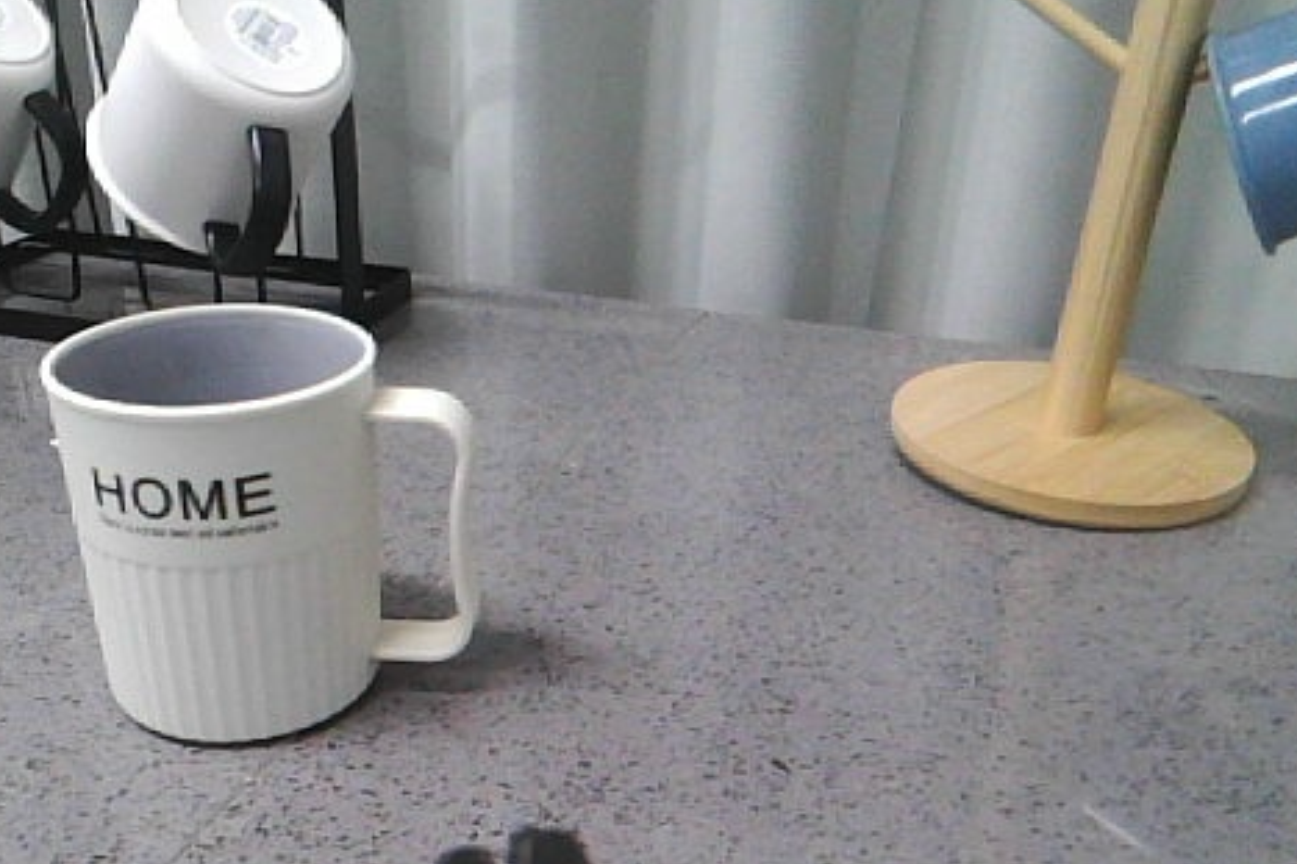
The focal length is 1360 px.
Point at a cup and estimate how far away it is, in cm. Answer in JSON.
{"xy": [212, 420], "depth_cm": 31.2}
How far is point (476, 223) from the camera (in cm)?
74.0
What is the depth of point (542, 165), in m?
0.711
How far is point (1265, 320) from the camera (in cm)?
63.8
